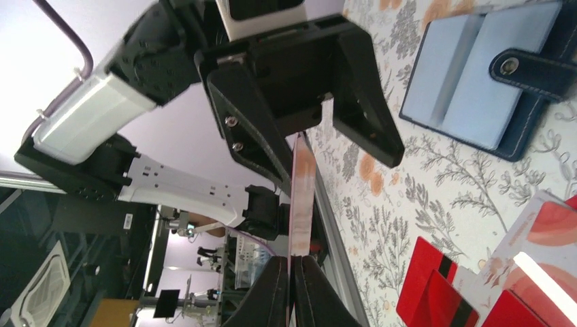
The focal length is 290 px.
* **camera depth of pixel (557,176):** 17.2 centimetres
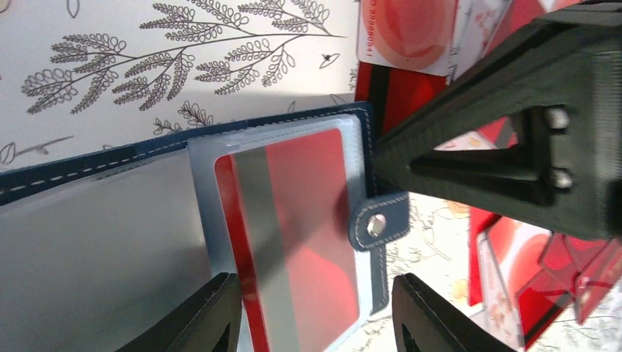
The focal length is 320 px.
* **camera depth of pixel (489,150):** 14.2 centimetres
